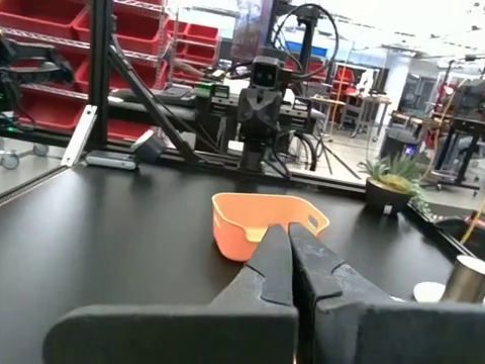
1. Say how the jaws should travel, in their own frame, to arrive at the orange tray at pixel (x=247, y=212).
9 millimeters left; 170 millimeters down; 373 millimeters forward
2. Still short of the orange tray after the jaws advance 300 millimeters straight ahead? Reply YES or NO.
YES
